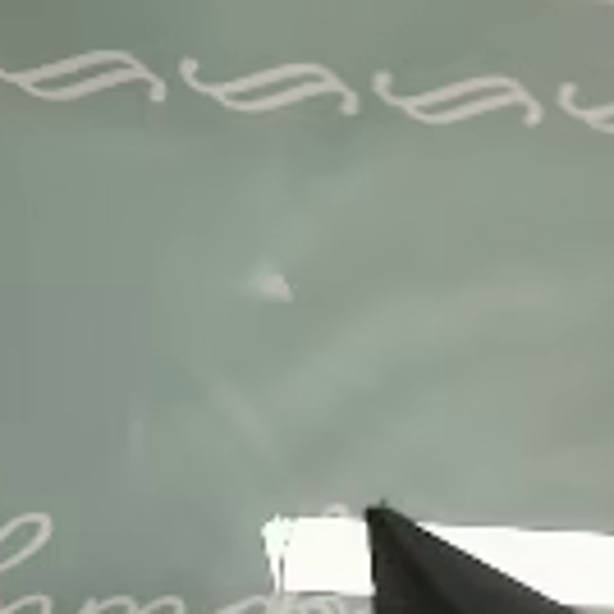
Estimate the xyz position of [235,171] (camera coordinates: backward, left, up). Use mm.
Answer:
(-218, 15, 28)

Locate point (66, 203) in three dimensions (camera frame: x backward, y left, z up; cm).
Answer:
(-21.1, 4.9, 2.1)

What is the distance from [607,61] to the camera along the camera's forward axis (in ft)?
0.752

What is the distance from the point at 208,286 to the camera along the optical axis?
8.89 inches

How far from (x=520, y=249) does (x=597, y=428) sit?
5.3 cm

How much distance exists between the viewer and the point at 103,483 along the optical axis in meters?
0.241

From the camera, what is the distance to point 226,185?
218mm

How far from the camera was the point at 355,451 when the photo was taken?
253mm

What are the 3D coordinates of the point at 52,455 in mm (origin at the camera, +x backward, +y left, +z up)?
(-235, 58, -34)

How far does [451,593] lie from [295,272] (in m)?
0.090

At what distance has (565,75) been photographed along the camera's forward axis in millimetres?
229

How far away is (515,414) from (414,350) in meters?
0.032

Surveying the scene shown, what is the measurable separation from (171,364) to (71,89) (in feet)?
0.210

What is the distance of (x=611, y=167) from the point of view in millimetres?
238

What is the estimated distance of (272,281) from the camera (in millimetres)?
229

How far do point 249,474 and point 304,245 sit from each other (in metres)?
0.058

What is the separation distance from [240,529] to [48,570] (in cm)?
4.8

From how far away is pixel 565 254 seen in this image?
0.799 ft
